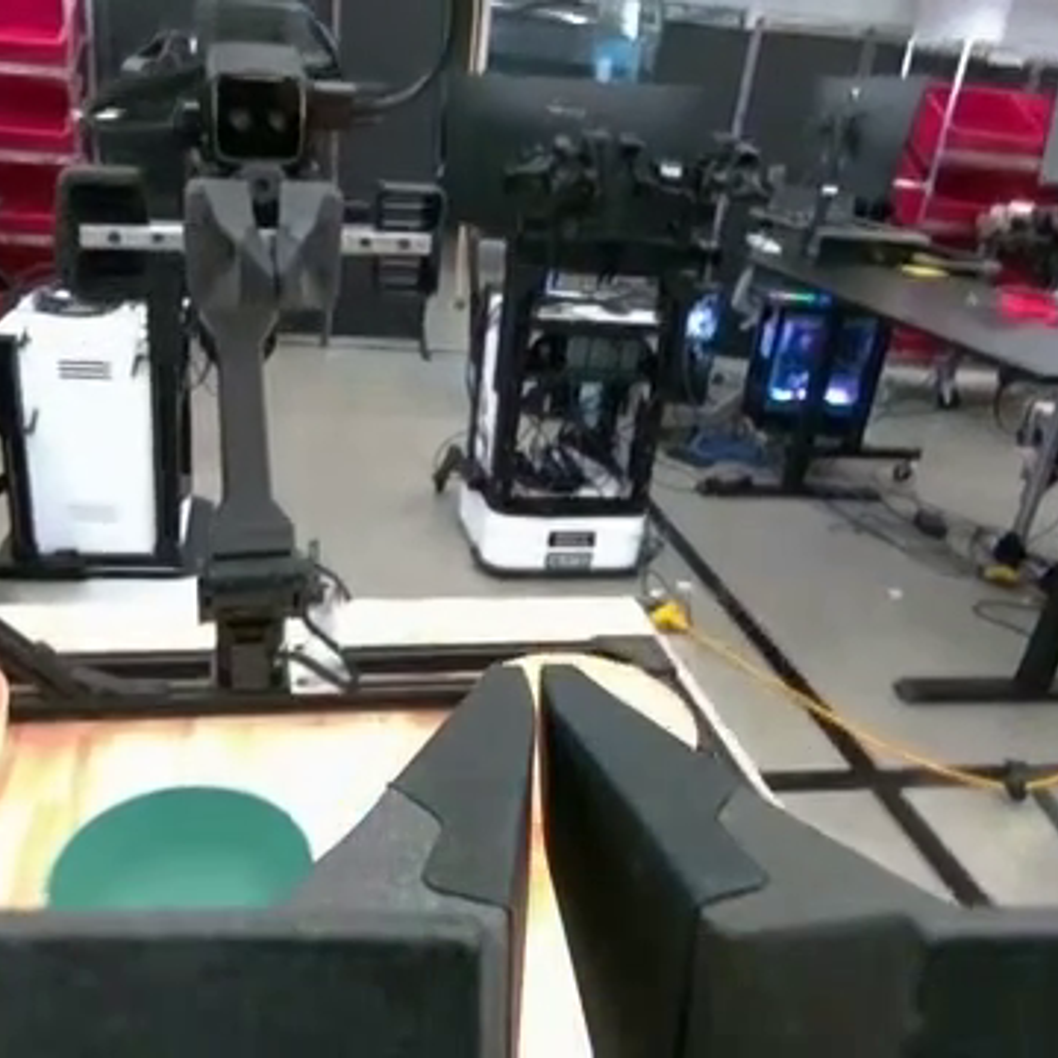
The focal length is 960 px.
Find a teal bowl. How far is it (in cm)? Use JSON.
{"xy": [192, 847], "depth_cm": 59.0}
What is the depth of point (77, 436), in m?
2.069
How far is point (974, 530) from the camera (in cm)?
349.3
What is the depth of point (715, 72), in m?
4.546
